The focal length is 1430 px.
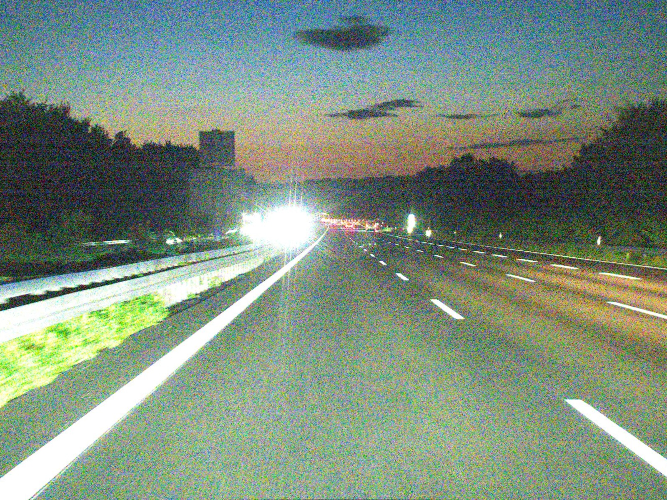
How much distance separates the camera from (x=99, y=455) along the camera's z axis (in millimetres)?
9657

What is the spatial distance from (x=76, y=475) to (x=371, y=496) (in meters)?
1.93

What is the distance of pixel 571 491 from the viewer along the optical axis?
333 inches

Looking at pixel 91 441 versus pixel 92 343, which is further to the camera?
pixel 92 343

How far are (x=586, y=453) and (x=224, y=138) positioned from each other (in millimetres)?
47923

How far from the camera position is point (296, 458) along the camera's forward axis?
31.4 feet

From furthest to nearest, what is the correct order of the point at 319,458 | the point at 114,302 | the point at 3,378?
the point at 114,302, the point at 3,378, the point at 319,458

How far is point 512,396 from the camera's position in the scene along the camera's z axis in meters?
13.2

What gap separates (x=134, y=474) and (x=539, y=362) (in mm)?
8357

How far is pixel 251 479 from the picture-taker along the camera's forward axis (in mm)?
8705

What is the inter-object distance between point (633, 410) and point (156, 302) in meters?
13.0

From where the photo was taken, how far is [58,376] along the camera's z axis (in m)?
13.6

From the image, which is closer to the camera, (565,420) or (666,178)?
(565,420)

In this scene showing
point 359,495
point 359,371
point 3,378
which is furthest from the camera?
point 359,371

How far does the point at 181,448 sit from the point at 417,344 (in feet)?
30.0

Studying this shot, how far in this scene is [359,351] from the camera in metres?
17.5

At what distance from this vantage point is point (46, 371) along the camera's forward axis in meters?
13.6

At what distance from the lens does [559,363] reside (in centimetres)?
1615

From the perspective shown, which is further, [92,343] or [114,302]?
[114,302]

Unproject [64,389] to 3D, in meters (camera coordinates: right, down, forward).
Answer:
(-2.50, 1.28, 13.27)

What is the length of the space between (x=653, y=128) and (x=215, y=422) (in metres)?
71.6

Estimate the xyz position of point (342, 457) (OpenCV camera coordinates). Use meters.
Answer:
(0.06, 1.38, 9.56)

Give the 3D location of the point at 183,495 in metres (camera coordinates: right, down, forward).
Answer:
(-0.86, 1.39, 8.15)
